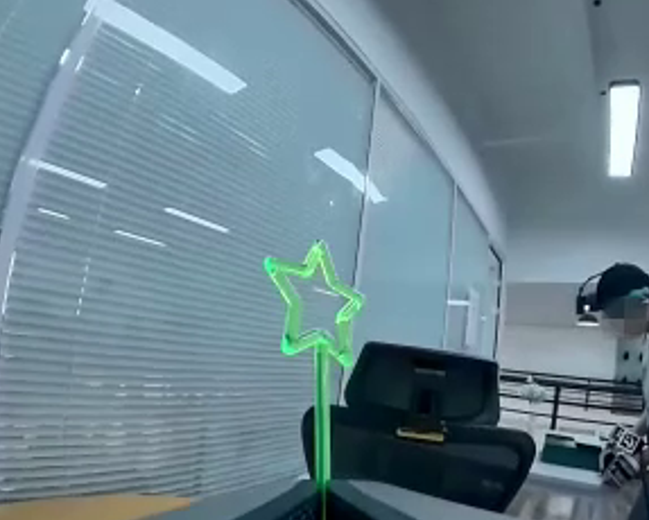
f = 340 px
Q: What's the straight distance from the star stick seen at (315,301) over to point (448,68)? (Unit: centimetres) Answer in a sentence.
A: In the real scene, the star stick seen at (315,301) and point (448,68) are separated by 242.0 centimetres, point to point.
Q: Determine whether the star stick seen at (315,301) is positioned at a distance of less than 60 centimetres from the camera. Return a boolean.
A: false
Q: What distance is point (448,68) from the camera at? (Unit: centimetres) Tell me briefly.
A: Along the camera's viewing axis, point (448,68) is 254.8 centimetres out.
